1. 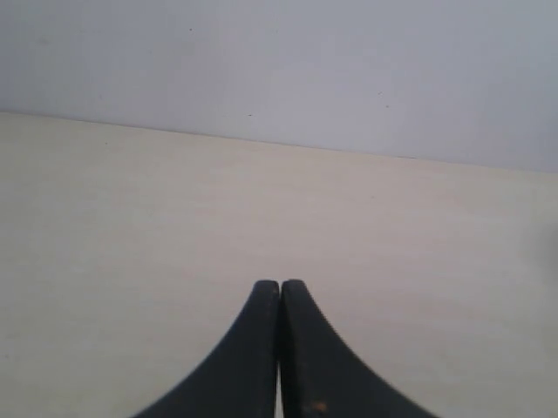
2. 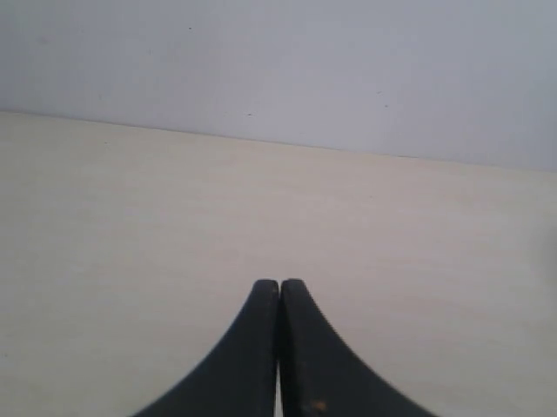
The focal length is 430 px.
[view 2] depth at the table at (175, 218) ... 50.0 cm.
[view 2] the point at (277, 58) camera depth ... 62.6 cm.
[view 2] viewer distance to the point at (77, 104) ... 71.9 cm.
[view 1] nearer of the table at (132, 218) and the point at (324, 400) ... The point at (324, 400).
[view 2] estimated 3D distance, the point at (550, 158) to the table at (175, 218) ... 56.5 cm.
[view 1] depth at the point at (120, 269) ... 42.0 cm.
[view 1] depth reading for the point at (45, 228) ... 47.0 cm.
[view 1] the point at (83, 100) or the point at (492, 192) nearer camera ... The point at (492, 192).
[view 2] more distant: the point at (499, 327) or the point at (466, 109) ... The point at (466, 109).
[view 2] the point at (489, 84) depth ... 60.6 cm.
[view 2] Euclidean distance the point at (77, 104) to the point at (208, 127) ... 22.1 cm.
